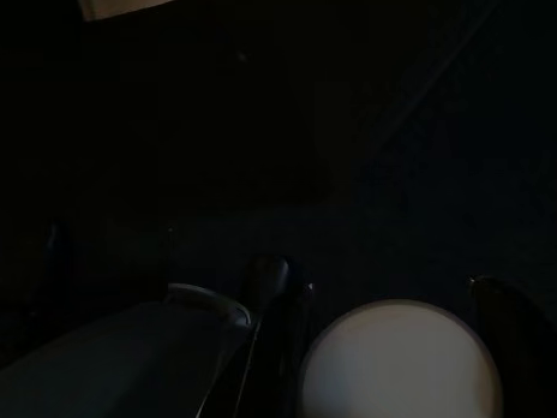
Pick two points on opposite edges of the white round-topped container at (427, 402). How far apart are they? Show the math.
Actual size ≈ 3.2 cm
Opposite edges: (299, 402), (501, 402)
Apparent size = 501 − 299 = 202 px
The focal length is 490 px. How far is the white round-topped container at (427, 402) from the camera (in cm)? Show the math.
Depth = focal length × actual size / apparent size = 490 × 3.2 / 202 = 7.8 cm
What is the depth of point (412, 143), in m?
0.636
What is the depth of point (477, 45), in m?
0.650
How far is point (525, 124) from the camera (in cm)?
63.2
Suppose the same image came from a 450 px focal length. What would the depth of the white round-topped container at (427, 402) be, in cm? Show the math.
Depth = focal length × actual size / apparent size = 450 × 3.2 / 202 = 7.1 cm
